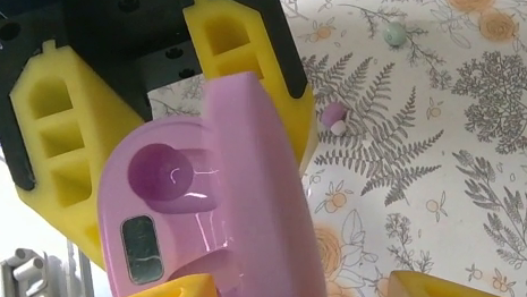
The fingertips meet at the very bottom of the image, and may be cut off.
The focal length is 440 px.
fingertip distance (the mint earbud at (393,34)): 12.2 in
forward TCP travel left to the pink-and-white earbud at (334,119): 9.9 in
L/R offset from the jaws to the pink-and-white earbud at (334,119): 1.2 in right
